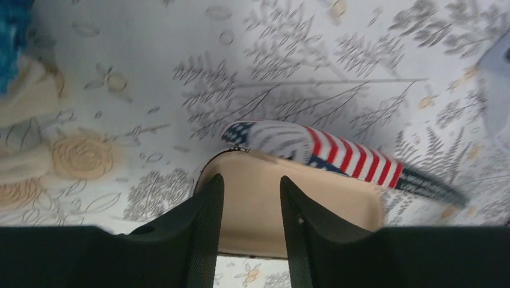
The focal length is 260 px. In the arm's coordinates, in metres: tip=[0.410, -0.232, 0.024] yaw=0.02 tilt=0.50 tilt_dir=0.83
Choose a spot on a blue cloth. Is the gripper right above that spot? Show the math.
Blue cloth: at (18, 26)
Going straight down, the gripper lands at: (246, 168)
Gap right in the image ~ -0.082 m
Gap up in the image ~ 0.083 m
Image right, in the arm's axes = (cos(yaw), sin(yaw)) = (cos(0.02), sin(0.02)) = (1.000, 0.020)
Image up, in the arm's axes = (-sin(yaw), cos(yaw)) = (-0.020, 1.000)
Move = gap right * image right + gap up * image up = -0.082 * (1.000, 0.020) + 0.083 * (-0.020, 1.000) = (-0.084, 0.081) m
New position = tip + move = (0.410, -0.232) + (-0.084, 0.081) = (0.326, -0.151) m
Distance to move = sqrt((-0.084)**2 + 0.081**2) = 0.117 m
Lined up (within 0.02 m)? 0.117 >= 0.02, so no
